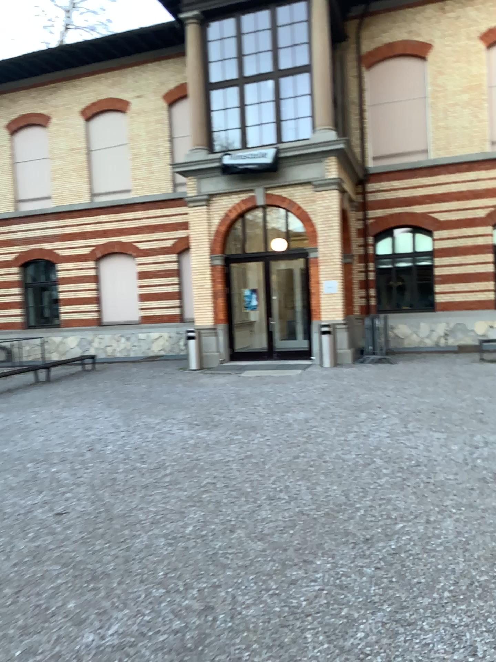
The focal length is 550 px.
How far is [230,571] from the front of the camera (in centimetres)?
335

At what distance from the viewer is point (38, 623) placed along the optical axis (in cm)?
292

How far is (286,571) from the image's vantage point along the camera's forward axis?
3.30m

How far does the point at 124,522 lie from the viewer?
4.18 metres

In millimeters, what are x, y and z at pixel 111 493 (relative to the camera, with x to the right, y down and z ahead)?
(-1187, 1486, 4770)

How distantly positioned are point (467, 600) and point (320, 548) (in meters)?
0.97

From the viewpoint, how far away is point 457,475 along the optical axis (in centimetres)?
476

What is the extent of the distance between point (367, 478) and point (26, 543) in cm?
281

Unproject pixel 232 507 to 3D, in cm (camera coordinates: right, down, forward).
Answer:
(-12, 147, 438)

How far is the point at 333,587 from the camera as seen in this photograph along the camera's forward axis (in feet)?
10.1

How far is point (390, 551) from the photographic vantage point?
3.47m

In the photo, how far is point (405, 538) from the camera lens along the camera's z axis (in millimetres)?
3643

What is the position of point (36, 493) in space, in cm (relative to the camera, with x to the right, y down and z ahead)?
(-188, 152, 487)

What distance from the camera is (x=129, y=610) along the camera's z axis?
118 inches
